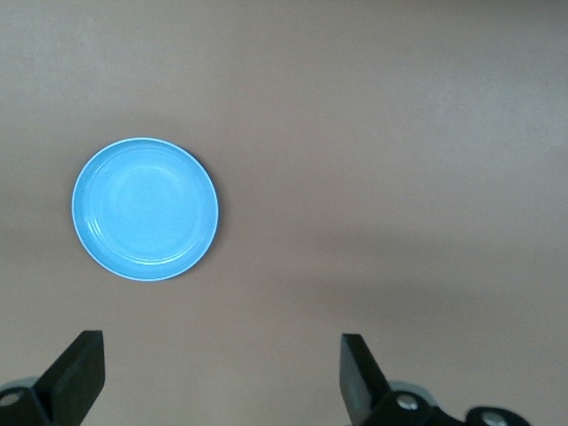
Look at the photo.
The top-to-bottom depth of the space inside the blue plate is 1.5 centimetres.
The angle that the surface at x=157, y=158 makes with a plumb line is 81°.
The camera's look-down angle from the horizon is 78°.
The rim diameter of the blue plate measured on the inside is 18.8 centimetres.
